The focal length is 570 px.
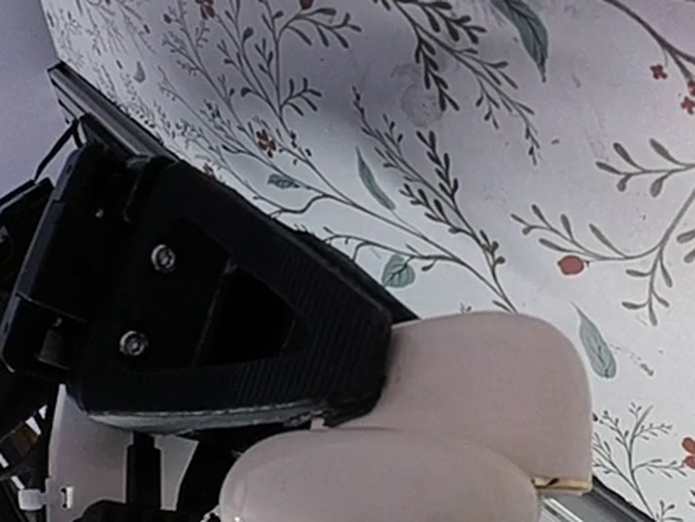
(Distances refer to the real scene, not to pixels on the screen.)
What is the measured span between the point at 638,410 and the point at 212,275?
0.15 m

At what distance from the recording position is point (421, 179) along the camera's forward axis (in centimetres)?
20.6

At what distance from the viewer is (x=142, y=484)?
14.7 centimetres

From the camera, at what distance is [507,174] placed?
0.566 ft

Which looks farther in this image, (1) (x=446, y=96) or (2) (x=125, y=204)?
(1) (x=446, y=96)

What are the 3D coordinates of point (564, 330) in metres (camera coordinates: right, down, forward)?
(0.076, 0.025, 0.191)

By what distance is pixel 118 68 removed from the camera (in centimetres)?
39.7

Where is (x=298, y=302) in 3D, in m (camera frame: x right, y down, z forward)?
(-0.009, 0.008, 0.106)

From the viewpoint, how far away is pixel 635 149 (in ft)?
0.43

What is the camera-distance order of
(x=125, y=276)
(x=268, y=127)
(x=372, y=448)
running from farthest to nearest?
(x=268, y=127) > (x=125, y=276) > (x=372, y=448)

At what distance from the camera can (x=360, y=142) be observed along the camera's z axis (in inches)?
8.73

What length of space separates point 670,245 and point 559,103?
0.161 ft

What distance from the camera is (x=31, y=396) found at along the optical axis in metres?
0.19

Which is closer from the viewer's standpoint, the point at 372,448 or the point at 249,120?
the point at 372,448

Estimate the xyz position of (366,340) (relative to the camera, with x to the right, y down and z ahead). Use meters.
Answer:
(0.003, 0.013, 0.094)

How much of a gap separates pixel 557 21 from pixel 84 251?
132 mm

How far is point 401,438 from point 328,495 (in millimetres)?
13

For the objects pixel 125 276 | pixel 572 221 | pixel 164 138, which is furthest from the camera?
pixel 164 138

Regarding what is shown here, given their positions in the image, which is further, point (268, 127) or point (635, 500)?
point (268, 127)

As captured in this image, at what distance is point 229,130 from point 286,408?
0.765ft

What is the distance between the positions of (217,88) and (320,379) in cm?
23.3

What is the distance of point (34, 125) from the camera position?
2.040 ft

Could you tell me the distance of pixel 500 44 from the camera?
14.7 cm
